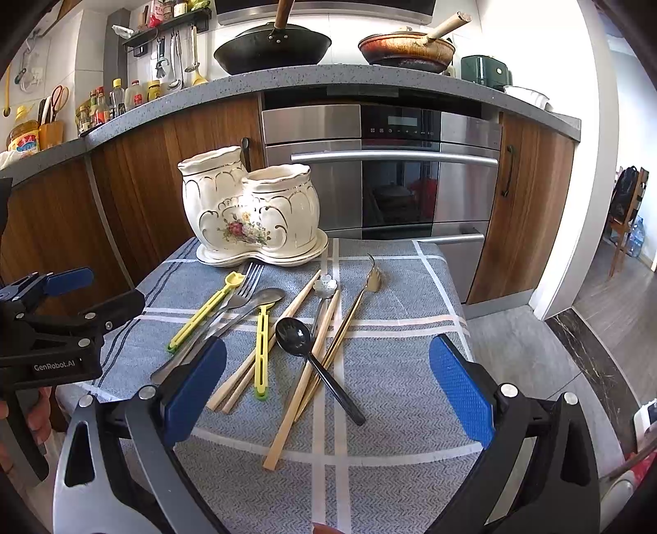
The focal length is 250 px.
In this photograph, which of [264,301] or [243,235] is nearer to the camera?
[264,301]

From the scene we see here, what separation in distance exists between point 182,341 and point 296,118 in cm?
44.2

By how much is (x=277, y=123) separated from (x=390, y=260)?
0.353 meters

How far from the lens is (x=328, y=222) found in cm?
57.5

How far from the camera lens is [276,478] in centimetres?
11.9

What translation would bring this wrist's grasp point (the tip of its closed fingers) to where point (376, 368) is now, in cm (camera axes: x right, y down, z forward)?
(4.0, 4.4, 6.2)

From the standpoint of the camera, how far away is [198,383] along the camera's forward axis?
78mm

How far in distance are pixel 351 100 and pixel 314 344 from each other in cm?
57.0

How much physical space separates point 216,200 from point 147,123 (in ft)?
1.228

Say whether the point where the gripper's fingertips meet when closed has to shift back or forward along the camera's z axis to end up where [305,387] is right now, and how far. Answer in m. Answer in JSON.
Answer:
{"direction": "forward", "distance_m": 0.049}

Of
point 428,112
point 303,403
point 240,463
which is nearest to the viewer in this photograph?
point 240,463

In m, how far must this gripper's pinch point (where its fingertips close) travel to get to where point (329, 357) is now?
0.081

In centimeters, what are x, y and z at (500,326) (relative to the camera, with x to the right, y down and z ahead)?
(70.1, 22.8, 81.6)

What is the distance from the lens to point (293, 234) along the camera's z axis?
0.280 m

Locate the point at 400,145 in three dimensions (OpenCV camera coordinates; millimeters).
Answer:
(164, -271, 490)

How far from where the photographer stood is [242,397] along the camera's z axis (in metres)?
0.174

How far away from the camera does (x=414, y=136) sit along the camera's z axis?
47.9cm

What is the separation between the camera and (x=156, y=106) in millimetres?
346

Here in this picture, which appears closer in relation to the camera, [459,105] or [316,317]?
[316,317]

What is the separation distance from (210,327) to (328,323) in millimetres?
123

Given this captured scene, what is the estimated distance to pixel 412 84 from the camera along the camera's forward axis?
38.8 centimetres

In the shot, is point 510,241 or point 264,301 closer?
point 264,301

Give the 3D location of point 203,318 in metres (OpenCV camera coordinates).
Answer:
(-0.131, 0.052, 0.246)

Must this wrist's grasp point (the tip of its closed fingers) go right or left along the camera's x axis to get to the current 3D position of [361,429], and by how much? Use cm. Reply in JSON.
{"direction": "right", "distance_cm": 2.4}

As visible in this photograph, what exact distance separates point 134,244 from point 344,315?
612 millimetres

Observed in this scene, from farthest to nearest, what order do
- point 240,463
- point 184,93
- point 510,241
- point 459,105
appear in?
point 510,241, point 459,105, point 184,93, point 240,463

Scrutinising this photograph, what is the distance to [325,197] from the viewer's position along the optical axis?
540 millimetres
